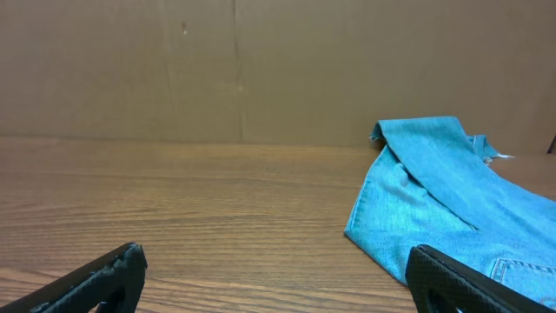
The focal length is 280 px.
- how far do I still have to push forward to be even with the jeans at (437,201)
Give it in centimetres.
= 29.6
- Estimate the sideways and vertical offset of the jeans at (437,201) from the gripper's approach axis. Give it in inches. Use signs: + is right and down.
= (+9.8, +6.9)
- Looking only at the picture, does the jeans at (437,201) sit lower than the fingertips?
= no
